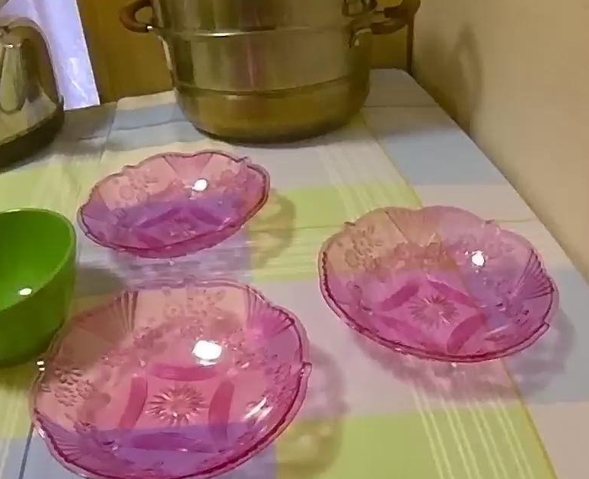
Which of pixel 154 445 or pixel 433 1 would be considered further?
pixel 433 1

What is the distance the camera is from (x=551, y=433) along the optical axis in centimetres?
33.9

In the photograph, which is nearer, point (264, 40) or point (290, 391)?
point (290, 391)

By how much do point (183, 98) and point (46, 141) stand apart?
0.210m

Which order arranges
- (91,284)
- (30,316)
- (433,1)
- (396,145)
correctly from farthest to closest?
(433,1) > (396,145) > (91,284) > (30,316)

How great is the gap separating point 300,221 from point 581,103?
291 mm

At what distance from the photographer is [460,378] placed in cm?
38.2

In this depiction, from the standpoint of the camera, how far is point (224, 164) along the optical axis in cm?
58.4

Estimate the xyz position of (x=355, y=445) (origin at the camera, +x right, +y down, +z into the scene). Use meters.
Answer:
(0.040, 0.126, 0.339)

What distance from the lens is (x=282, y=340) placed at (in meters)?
0.376

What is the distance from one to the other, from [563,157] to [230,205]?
32.9cm

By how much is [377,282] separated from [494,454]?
174mm

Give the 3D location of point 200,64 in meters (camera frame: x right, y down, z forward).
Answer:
(-0.102, -0.207, 0.640)

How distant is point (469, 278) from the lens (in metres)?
0.462

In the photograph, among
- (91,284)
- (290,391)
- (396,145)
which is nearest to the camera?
(290,391)

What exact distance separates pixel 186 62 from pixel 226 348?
0.392 m

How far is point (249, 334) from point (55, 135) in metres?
0.524

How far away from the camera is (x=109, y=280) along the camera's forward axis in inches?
19.29

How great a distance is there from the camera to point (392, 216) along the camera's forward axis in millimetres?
484

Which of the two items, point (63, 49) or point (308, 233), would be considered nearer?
point (308, 233)

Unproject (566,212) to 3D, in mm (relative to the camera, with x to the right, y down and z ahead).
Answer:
(262, -37, 508)

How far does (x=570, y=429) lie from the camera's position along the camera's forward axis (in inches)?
13.40

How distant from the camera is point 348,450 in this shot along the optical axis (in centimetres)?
33.5
